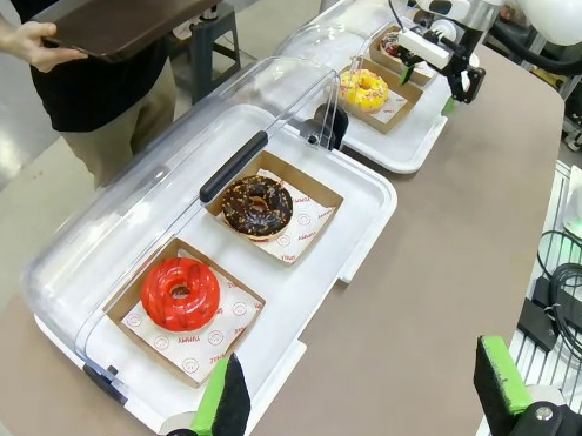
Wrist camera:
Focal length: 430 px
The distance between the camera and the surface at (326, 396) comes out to 18.3 inches.
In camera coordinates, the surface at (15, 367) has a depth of 17.0 inches.
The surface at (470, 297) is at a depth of 21.9 inches.
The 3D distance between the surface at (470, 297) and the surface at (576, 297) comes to 15.2 inches.
